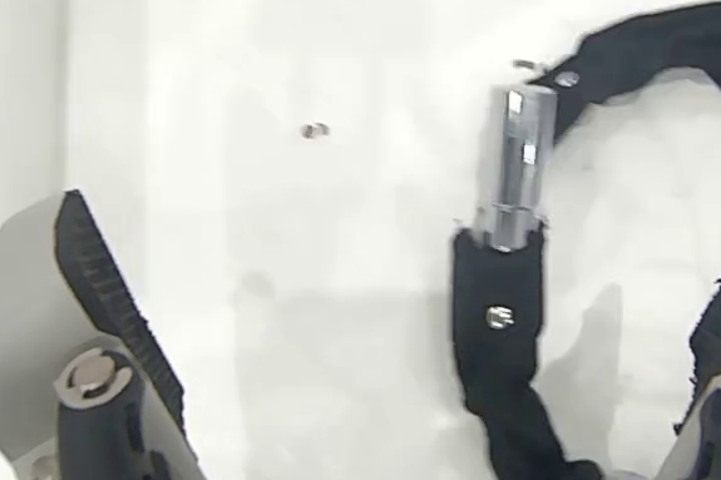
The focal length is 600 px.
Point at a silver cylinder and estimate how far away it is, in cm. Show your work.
Location: (518, 154)
Opposite edges: (501, 251), (528, 83)
Size in pixels = √((528 - 501)² + (251 - 83)²) = 170 px
Actual size ≈ 5.1 cm
Depth = focal length · actual size / size in pixels = 600 · 5.1 / 170 = 18.0 cm
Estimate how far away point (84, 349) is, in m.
0.089
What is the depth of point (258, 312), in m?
0.204
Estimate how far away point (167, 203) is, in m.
0.215
